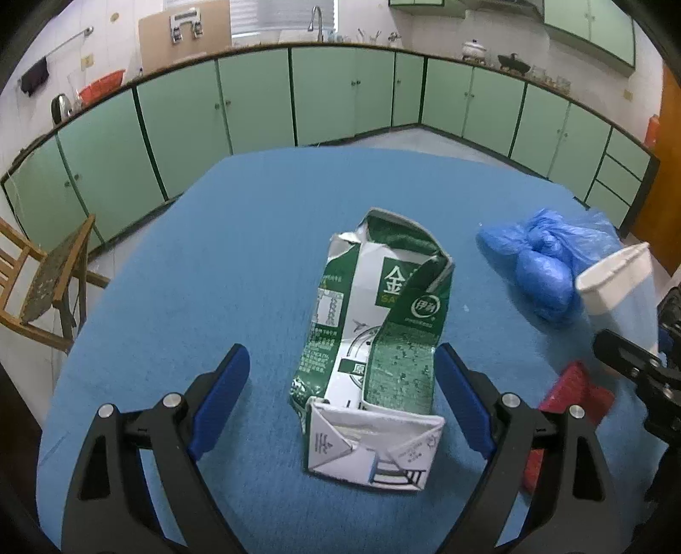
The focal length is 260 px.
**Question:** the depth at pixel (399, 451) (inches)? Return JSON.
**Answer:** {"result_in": 3}

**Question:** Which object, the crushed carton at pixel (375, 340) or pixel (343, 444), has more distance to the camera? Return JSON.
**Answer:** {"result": "crushed carton at pixel (375, 340)"}

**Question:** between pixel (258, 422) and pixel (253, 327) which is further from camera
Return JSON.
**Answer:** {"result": "pixel (253, 327)"}

